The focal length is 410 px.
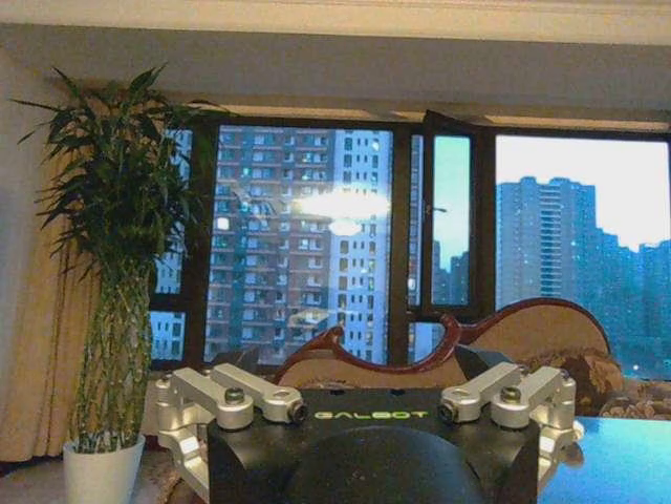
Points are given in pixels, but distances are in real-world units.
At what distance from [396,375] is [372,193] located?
1322mm

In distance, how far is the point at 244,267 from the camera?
2.748m

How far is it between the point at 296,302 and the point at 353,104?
134.3 cm

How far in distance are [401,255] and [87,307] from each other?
6.310ft

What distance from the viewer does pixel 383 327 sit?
9.049 ft

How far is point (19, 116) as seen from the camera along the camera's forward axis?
214.7cm

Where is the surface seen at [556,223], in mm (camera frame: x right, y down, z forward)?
(1496, -227, 2810)

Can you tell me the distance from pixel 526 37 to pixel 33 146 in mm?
2551

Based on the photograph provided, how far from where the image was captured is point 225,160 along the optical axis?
2.789m

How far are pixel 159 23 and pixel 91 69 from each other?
67.7cm

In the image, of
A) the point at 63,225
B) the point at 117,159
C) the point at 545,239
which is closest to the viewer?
the point at 117,159

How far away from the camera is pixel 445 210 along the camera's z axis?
273.5 centimetres

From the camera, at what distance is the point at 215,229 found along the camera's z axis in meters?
2.756

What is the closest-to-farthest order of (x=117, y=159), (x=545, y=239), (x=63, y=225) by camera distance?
(x=117, y=159)
(x=63, y=225)
(x=545, y=239)

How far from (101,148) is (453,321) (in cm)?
176.8

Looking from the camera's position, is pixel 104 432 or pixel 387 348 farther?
pixel 387 348

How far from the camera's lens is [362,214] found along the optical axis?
2.805m

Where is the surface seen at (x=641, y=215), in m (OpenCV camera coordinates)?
(2.099, -0.280, 2.833)

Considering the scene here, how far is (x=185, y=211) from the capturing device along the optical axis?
1.824m

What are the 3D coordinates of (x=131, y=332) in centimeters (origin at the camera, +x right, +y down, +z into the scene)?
(-91.3, 33.7, 182.6)

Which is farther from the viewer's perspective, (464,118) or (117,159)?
(464,118)

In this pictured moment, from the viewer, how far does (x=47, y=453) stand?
2213 millimetres

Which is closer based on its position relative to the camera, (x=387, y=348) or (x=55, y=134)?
(x=55, y=134)
